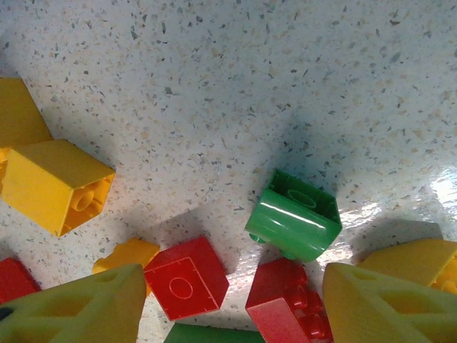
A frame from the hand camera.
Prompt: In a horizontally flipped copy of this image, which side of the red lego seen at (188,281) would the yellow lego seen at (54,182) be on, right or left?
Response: right

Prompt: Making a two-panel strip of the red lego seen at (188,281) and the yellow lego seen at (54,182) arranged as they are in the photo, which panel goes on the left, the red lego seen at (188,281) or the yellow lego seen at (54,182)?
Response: the yellow lego

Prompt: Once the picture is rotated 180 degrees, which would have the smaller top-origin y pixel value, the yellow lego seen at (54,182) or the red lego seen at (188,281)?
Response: the red lego

